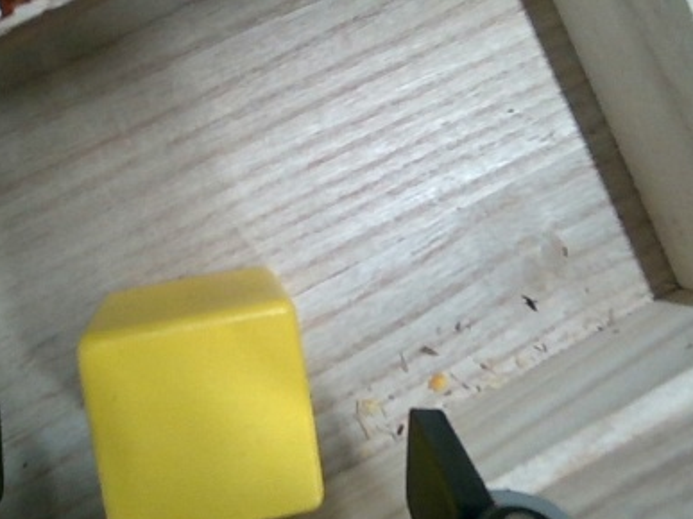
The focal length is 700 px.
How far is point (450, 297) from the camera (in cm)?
20.9
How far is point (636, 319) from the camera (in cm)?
21.0
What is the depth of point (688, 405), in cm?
17.3
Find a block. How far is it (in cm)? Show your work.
Location: (194, 383)
Opposite edges: (89, 426), (306, 387)
Size in the image = √((306 − 89)² + (426 − 387)²) = 220 px
Real size ≈ 4.9 cm
Distance = focal length × real size / size in the image = 700 × 4.9 / 220 = 15.6 cm
